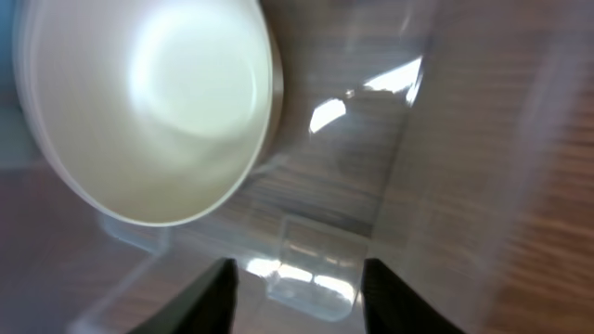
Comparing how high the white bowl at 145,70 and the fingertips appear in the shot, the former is higher.
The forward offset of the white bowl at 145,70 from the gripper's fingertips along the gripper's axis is 17.6 cm.
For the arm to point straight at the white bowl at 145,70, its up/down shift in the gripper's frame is 4.1 cm up.
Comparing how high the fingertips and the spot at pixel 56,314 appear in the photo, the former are higher.
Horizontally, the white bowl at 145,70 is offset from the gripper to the left.
